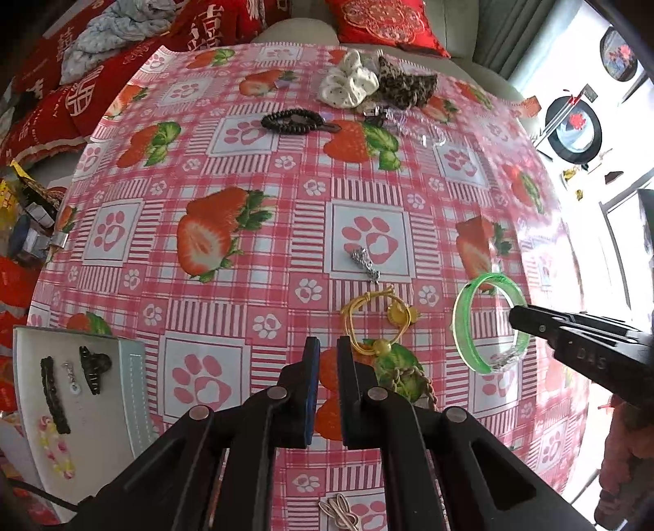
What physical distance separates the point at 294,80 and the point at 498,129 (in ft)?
1.153

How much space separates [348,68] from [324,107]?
0.069 meters

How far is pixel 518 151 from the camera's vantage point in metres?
0.302

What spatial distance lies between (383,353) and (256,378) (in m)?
0.093

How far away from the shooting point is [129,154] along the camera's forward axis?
20.4 centimetres

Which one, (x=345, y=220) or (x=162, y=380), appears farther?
(x=345, y=220)

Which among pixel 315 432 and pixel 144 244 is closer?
pixel 315 432

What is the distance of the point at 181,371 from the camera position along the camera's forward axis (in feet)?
0.508

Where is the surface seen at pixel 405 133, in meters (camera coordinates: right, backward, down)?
(0.090, -0.255, -0.173)

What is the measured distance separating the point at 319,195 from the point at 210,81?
284 mm

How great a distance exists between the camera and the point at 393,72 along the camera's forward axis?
24.3 cm

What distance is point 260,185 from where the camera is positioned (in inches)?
8.14

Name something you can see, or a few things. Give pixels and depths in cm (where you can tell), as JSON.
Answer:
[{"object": "bronze chain", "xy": [427, 384]}, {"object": "strawberry tablecloth", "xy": [229, 229], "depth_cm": 19.3}, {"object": "leopard scrunchie", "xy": [405, 84], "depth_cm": 24.6}, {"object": "white scrunchie", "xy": [348, 84], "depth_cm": 22.9}, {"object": "pastel bead bracelet", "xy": [55, 449]}, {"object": "grey tray", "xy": [25, 368]}]

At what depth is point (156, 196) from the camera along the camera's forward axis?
0.192 meters

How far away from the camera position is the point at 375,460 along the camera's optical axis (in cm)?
15.4

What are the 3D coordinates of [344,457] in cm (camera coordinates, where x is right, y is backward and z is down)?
(1.1, -15.2, 13.2)

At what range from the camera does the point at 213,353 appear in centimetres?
16.3

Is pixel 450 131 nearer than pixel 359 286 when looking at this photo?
No
